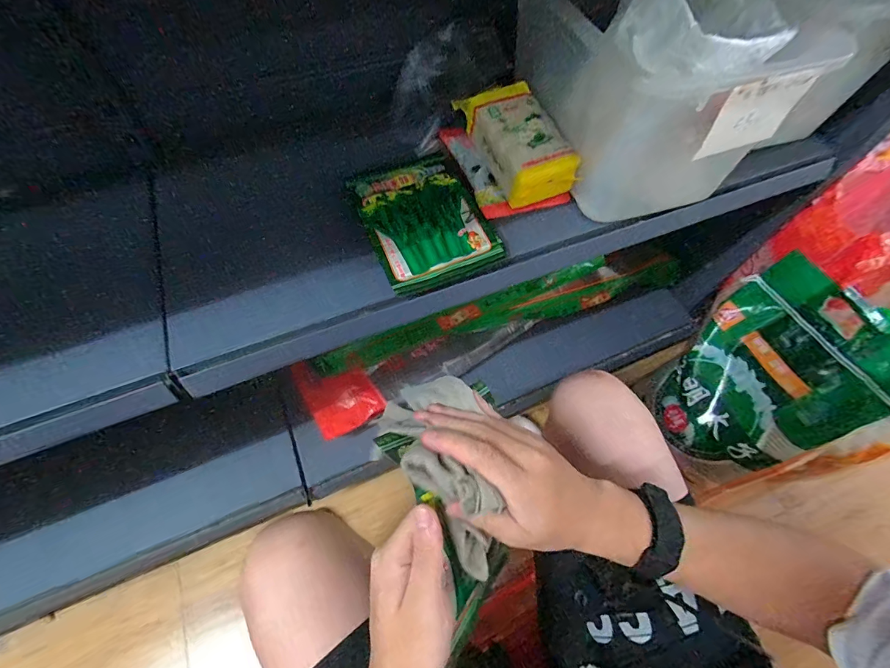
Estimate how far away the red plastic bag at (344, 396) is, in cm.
73.7
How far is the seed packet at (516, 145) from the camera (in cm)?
49.0
